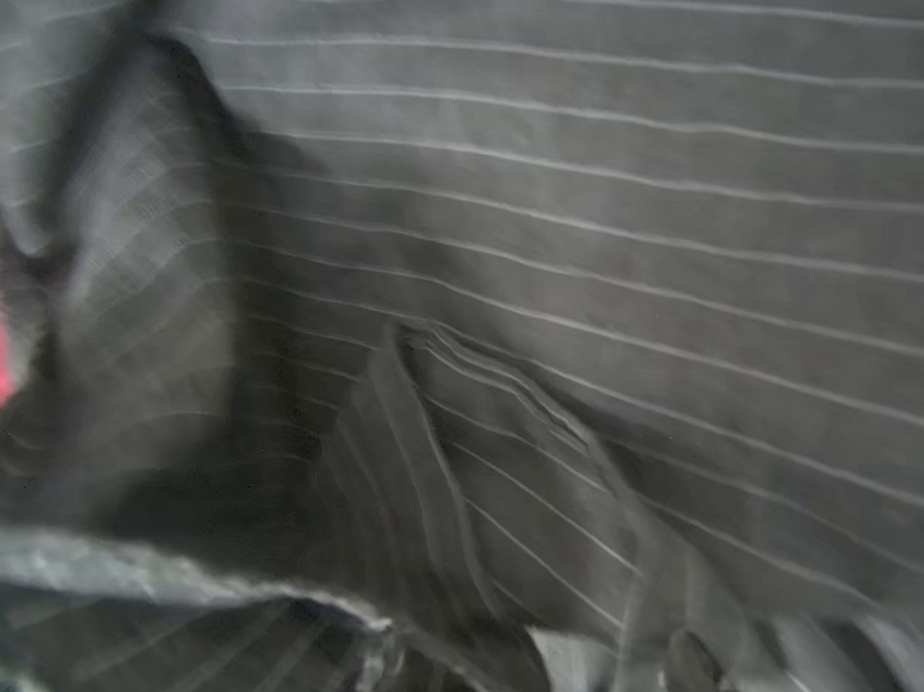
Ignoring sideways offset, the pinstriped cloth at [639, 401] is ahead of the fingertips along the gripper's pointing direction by 4.5 cm.
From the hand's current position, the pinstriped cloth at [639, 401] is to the right.
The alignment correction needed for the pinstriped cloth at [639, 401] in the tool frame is 2.9 cm to the right and 2.5 cm up.
